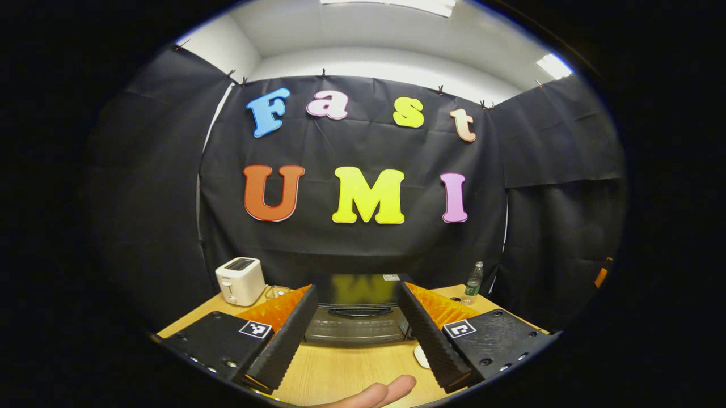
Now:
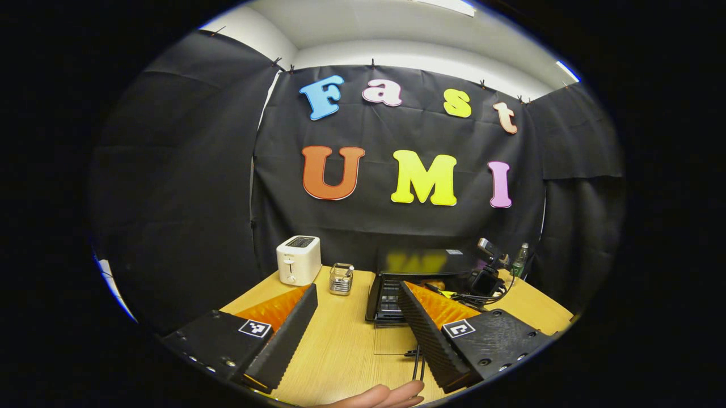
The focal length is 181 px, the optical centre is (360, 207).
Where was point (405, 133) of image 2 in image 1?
[348, 148]
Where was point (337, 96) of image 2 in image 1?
[281, 111]
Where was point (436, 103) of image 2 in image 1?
[385, 113]
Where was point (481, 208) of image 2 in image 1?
[433, 224]
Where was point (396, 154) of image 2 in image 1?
[337, 171]
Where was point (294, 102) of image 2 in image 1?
[241, 118]
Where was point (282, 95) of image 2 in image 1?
[231, 110]
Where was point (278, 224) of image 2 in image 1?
[224, 245]
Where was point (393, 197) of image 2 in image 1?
[335, 217]
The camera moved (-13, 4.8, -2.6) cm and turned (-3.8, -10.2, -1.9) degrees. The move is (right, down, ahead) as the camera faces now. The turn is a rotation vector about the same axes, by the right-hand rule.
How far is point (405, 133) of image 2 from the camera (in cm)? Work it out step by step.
Match in image 1: (348, 148)
Lens distortion: too large to triangulate
Estimated depth ≈ 82.7 cm
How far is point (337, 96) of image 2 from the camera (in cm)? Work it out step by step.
Match in image 1: (281, 111)
Lens distortion: too large to triangulate
Estimated depth ≈ 84.1 cm
